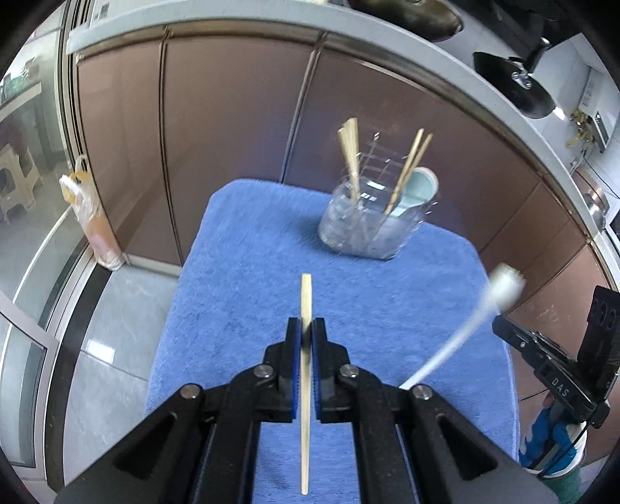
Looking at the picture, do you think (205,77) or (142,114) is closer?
(205,77)

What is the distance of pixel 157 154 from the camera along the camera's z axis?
0.385 metres

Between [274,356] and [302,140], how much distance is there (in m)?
0.374

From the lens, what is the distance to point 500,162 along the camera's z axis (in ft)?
1.110

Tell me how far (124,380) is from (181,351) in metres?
0.584

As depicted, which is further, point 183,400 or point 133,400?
point 133,400

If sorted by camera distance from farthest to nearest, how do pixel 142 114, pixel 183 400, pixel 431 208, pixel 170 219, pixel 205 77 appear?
pixel 170 219 > pixel 431 208 > pixel 142 114 > pixel 205 77 > pixel 183 400

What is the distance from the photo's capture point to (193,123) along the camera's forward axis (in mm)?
341

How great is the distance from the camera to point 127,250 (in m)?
0.643

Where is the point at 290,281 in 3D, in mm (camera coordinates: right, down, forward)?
(-22, 27, 314)

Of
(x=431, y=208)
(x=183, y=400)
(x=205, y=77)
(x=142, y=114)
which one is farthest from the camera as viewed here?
(x=431, y=208)

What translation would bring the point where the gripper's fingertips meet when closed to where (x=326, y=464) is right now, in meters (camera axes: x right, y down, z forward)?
(0.021, 0.179, 0.051)

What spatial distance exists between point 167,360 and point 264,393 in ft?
0.666

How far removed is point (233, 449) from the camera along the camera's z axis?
0.146 feet

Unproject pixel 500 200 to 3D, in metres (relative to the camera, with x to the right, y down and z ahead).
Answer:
(0.457, -0.143, 0.411)

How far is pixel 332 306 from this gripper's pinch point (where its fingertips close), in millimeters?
181

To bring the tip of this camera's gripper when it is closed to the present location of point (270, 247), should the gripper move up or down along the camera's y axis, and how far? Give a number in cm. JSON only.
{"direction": "up", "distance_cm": 5.5}

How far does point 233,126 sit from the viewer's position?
352mm

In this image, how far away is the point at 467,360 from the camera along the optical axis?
0.973 ft

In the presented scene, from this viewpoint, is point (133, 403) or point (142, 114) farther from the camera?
point (133, 403)

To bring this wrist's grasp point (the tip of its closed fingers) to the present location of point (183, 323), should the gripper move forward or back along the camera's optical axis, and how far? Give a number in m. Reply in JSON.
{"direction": "forward", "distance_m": 0.110}

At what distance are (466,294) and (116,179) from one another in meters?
0.828

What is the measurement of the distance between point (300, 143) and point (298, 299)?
0.872 feet

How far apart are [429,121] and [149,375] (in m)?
0.939

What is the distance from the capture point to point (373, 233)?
1.087 feet

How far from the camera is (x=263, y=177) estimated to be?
438 millimetres

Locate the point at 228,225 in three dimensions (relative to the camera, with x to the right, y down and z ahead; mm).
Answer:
(-120, -55, 347)
